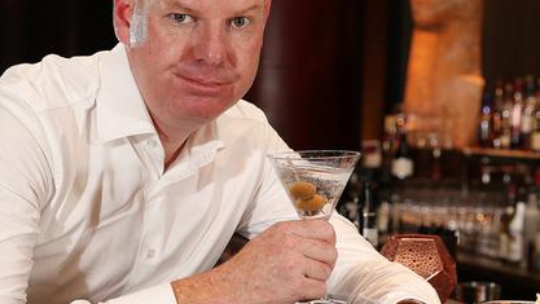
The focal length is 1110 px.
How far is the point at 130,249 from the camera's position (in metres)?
2.06

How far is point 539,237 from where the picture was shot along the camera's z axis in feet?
16.0

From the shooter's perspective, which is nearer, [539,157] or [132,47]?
[132,47]

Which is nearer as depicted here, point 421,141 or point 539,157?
point 539,157

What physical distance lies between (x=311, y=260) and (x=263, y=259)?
72mm

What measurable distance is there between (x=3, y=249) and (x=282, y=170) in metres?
0.45

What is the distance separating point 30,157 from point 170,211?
13.9 inches

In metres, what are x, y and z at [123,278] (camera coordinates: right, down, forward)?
(-0.27, 0.24, 2.09)

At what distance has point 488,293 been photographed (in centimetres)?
245

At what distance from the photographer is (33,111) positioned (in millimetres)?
1869

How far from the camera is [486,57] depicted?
23.3 ft

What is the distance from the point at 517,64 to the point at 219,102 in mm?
5352

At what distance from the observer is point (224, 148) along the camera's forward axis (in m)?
2.20

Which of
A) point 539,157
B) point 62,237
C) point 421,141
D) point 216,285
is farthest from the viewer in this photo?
point 421,141

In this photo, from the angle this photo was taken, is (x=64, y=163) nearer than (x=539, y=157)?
Yes

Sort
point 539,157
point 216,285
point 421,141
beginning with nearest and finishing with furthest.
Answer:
point 216,285
point 539,157
point 421,141

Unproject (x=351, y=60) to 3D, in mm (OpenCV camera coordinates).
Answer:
(404, -455, 5488)

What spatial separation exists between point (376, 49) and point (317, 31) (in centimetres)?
197

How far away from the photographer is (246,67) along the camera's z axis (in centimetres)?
193

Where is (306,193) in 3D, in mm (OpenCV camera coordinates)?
(57, 66, 1761)

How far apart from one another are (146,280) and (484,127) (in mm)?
4014

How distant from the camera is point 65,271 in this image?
201 cm

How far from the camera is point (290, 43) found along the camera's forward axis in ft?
17.4
